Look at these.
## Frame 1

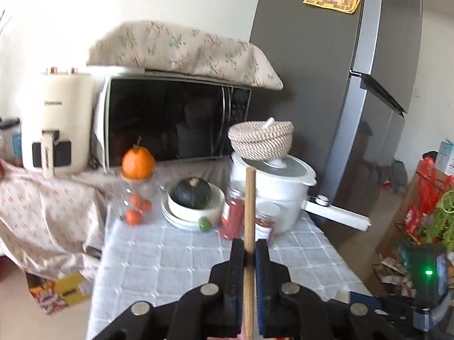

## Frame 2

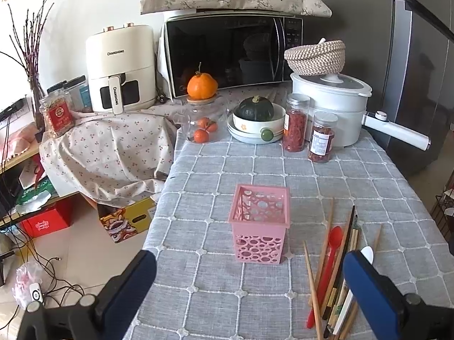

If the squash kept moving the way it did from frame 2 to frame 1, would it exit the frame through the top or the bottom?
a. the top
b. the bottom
b

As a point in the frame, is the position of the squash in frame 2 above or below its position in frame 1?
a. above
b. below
a

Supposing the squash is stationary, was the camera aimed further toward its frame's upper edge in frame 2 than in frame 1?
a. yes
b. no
b

